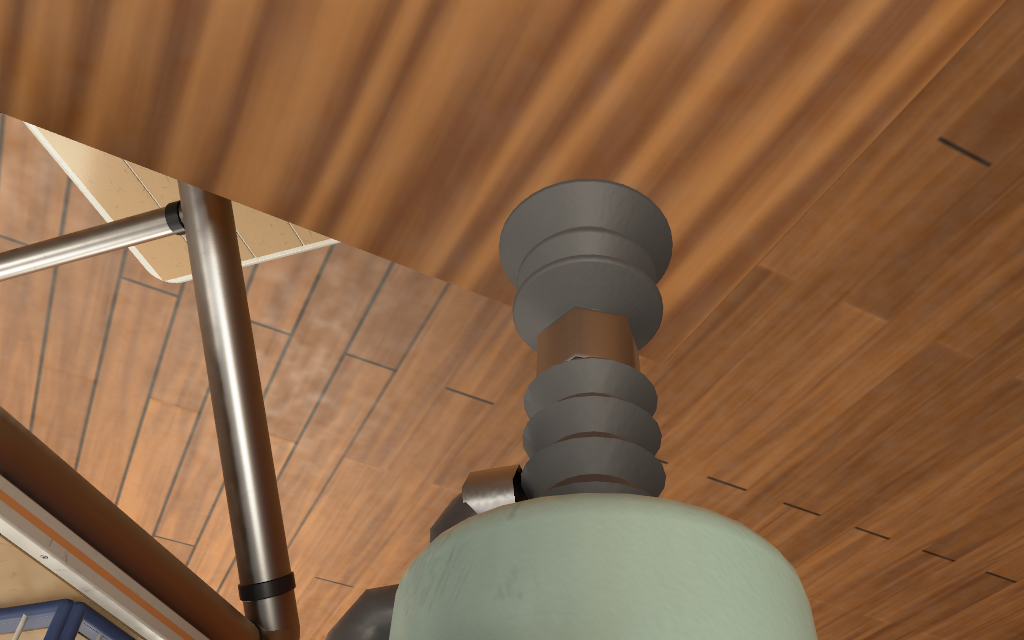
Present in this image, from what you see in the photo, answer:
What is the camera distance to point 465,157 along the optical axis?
63.3 cm

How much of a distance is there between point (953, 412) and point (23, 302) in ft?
6.748

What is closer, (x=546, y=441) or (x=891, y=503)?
(x=546, y=441)

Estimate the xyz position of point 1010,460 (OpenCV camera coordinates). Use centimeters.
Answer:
(120.7, 34.0, 207.8)

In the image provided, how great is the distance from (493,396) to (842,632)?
157.1cm

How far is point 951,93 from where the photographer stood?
4.578 ft

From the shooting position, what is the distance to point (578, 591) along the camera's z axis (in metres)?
0.065

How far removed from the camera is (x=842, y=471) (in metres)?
2.131

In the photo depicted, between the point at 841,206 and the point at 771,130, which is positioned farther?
the point at 841,206

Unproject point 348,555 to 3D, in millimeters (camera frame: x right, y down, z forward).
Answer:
(-476, 686, 2498)

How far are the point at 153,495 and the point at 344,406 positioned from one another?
697mm

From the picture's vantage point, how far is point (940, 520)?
227.0 centimetres

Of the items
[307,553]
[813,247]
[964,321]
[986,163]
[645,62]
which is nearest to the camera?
[645,62]

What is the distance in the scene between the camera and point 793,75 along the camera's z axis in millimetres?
578

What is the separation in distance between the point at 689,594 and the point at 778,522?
240.2cm

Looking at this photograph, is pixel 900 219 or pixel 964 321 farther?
pixel 964 321

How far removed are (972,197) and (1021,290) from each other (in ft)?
0.935

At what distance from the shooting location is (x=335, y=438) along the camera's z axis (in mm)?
2103

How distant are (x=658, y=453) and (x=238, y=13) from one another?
5.636 ft

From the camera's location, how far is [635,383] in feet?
0.326

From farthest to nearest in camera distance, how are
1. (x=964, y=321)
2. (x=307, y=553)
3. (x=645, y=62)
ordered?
(x=307, y=553), (x=964, y=321), (x=645, y=62)

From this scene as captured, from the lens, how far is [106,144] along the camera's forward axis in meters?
0.635

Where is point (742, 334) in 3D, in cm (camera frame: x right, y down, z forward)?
(48.4, 3.0, 180.3)
